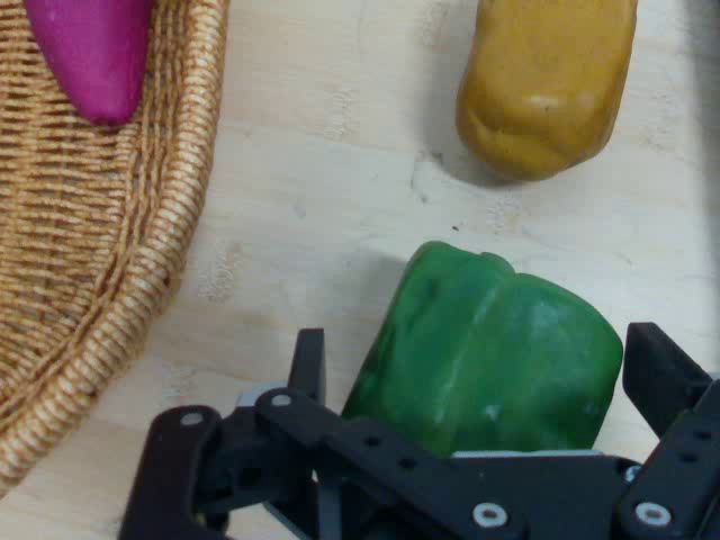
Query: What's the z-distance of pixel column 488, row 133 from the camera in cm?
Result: 22.3 cm
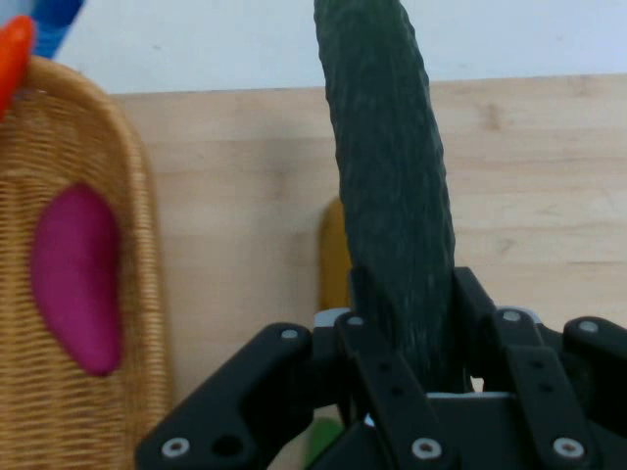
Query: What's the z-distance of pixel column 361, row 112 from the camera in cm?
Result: 18.9 cm
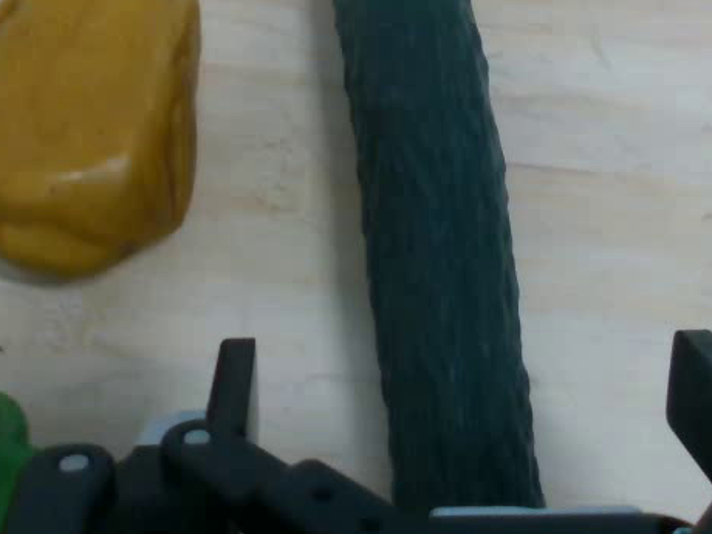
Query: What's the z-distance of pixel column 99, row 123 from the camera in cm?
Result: 22.3 cm
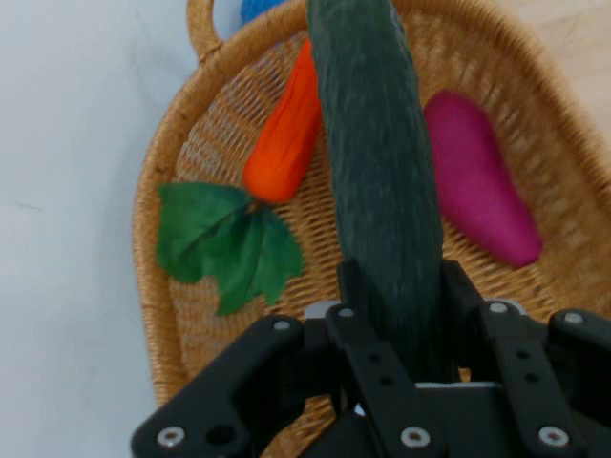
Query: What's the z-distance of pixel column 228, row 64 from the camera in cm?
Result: 40.0 cm
